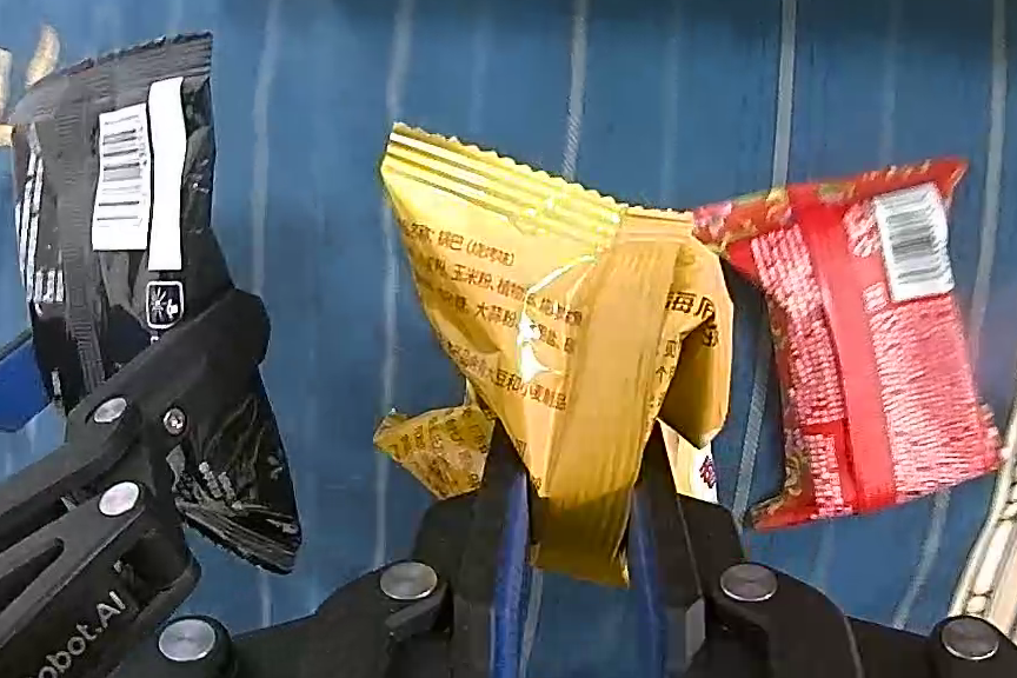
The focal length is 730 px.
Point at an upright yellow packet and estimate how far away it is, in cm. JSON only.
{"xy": [567, 326], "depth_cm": 10.1}
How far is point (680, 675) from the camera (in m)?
0.06
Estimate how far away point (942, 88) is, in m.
0.19
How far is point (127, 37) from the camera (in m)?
0.29
